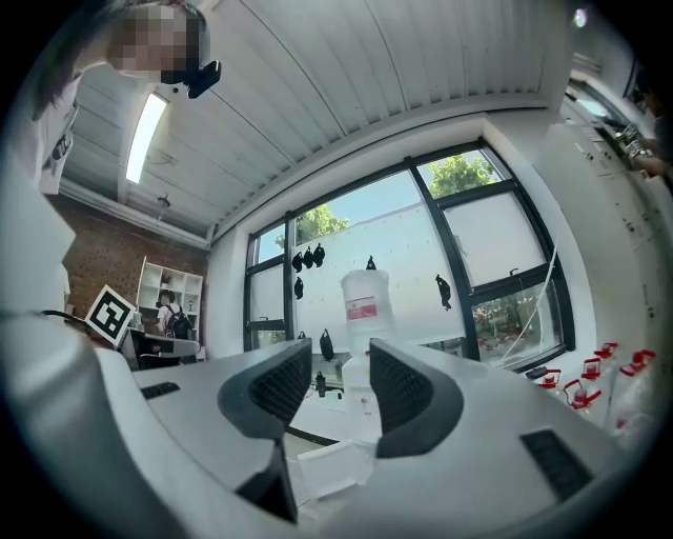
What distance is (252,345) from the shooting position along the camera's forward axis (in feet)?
7.13

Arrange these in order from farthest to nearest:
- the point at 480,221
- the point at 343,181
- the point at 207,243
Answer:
the point at 207,243 → the point at 343,181 → the point at 480,221

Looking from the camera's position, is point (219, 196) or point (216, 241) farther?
point (216, 241)

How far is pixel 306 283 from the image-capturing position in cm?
188.8

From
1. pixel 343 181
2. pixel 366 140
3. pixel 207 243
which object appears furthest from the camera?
pixel 207 243

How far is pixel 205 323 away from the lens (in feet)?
7.97

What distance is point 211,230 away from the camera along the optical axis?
2.74m

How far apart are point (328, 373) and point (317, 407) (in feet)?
1.45

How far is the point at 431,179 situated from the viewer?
141.5cm

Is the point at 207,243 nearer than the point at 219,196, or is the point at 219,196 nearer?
the point at 219,196

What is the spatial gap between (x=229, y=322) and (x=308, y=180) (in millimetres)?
2311

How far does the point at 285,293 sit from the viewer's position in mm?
1896

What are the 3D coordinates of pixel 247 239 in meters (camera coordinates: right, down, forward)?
(-1.654, -0.476, 2.662)

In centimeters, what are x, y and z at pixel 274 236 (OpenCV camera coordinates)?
(-104.1, -48.3, 250.2)

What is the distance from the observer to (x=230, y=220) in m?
2.50

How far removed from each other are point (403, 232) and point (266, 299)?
1964mm

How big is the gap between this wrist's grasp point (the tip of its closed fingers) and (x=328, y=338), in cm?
162.2

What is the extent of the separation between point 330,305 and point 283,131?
2033mm

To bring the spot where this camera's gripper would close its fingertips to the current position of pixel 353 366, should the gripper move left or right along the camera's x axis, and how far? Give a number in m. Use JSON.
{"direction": "right", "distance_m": 0.086}

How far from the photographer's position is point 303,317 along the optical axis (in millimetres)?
1794

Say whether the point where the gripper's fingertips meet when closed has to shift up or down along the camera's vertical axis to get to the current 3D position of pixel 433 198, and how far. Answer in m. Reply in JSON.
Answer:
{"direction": "up", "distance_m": 0.698}

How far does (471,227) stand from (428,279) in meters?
0.60

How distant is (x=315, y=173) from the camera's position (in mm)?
1787

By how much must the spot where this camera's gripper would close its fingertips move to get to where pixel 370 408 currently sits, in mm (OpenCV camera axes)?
(175, 680, 532)

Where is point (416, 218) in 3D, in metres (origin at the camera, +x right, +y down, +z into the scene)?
(0.773, -0.460, 1.423)

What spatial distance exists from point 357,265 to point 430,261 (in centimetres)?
70.8

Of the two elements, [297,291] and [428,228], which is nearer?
[428,228]
